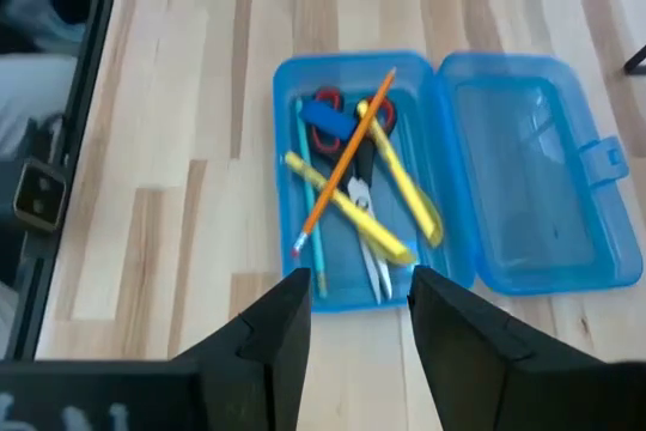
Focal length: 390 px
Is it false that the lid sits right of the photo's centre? No.
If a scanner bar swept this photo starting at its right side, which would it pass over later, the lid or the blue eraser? The blue eraser.
